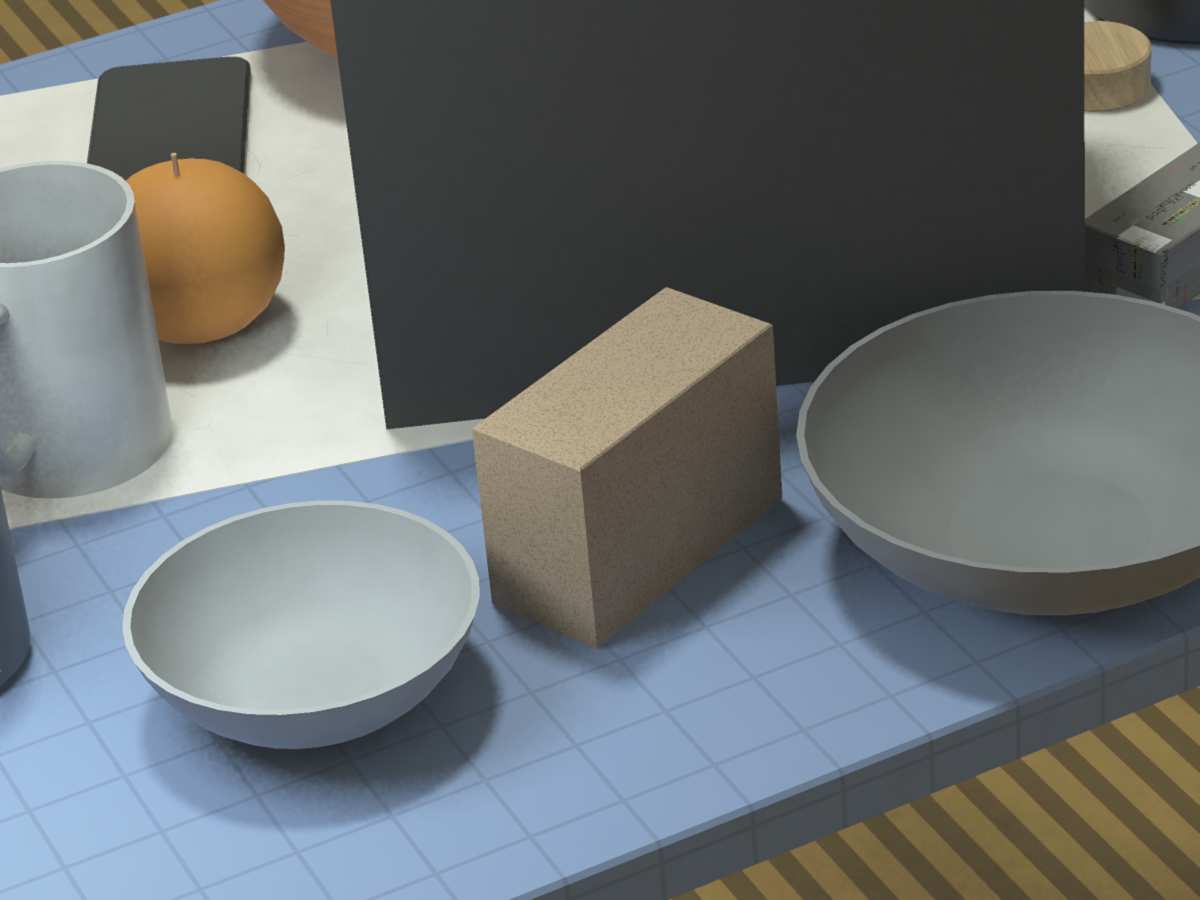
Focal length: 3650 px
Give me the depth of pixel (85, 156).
Roughly 1.77 metres.
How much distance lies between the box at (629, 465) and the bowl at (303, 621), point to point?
Looks like 0.15 metres.
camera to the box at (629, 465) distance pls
It's roughly 1.39 metres from the lens.
